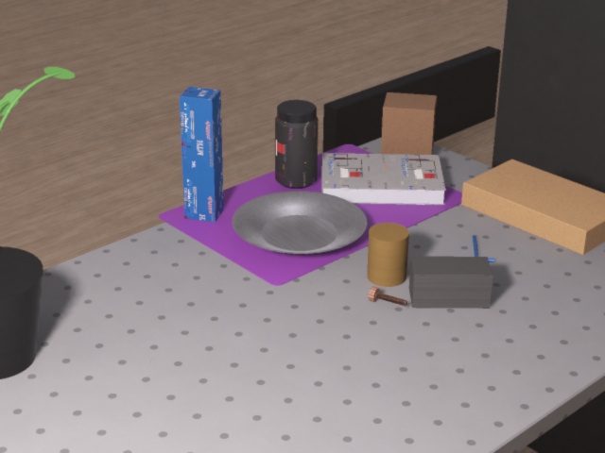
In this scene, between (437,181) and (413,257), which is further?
(437,181)

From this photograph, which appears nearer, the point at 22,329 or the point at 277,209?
the point at 22,329

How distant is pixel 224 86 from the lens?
4.15 metres

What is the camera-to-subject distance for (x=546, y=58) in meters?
2.03

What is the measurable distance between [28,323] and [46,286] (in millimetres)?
200

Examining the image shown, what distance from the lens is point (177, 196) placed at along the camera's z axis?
11.048 ft

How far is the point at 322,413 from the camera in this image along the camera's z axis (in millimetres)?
1260

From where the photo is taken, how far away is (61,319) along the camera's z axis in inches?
55.95

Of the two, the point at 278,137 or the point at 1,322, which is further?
the point at 278,137

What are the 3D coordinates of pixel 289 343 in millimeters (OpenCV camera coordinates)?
(-15, 139, 1381)

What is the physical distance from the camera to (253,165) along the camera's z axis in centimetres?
356.0

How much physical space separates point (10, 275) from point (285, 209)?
486 mm

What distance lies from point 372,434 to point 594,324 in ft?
1.18

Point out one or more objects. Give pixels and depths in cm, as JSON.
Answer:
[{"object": "block", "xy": [450, 282], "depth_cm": 143.5}, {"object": "box", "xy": [408, 124], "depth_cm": 180.1}]

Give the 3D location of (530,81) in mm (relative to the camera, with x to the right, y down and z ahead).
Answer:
(408, -259, 2071)

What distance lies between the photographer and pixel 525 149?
2131 millimetres

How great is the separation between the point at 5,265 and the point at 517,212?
71.9cm

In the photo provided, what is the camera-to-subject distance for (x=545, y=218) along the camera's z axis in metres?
1.60
